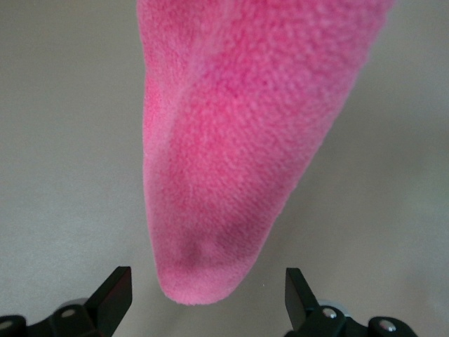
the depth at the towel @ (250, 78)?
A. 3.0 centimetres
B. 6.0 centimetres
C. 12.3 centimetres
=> C.
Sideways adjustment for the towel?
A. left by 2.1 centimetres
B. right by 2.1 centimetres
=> B.
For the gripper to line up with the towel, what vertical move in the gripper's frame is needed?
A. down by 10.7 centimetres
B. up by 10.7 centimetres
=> B.
